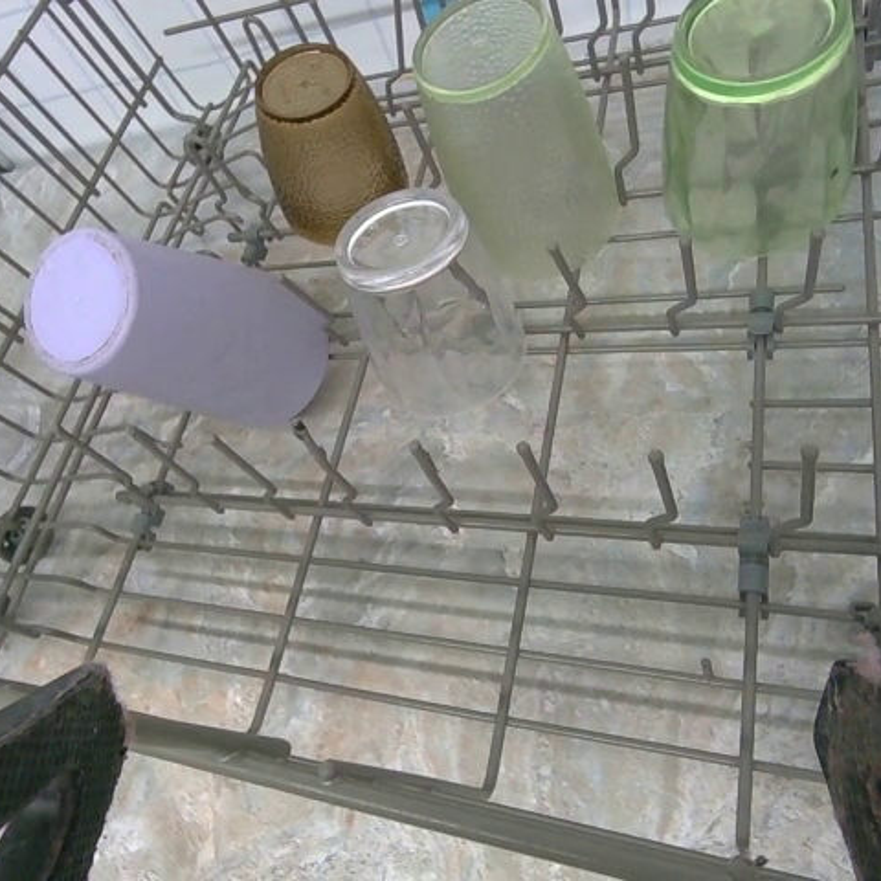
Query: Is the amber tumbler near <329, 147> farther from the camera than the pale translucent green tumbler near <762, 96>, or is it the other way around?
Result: the amber tumbler
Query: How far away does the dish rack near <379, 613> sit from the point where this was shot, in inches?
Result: around 13.9 inches
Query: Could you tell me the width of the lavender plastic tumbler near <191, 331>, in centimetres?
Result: around 6.7 centimetres
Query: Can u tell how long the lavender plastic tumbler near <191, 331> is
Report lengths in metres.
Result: around 0.144 metres
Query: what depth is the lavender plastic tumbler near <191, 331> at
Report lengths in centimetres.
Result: around 30.5 centimetres
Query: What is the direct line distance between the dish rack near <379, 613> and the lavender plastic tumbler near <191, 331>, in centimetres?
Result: around 15.8 centimetres
